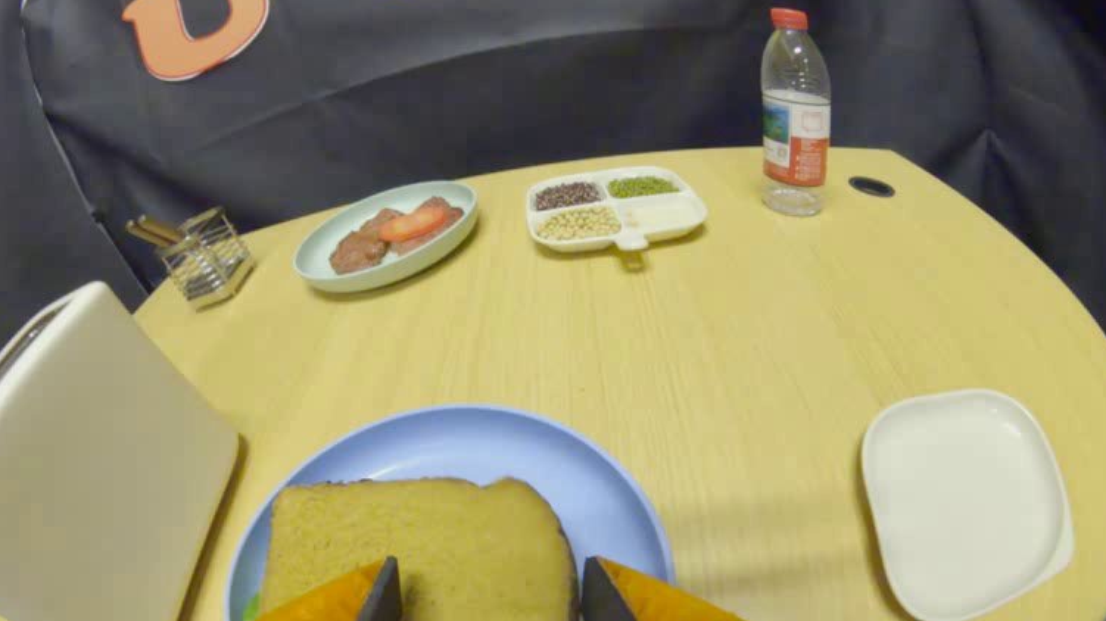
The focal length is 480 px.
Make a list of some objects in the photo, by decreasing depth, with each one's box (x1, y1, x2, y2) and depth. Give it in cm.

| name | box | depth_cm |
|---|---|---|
| meat slice | [330, 207, 401, 274] | 45.5 |
| white divided tray | [526, 166, 708, 252] | 38.2 |
| plastic water bottle | [761, 9, 831, 216] | 26.7 |

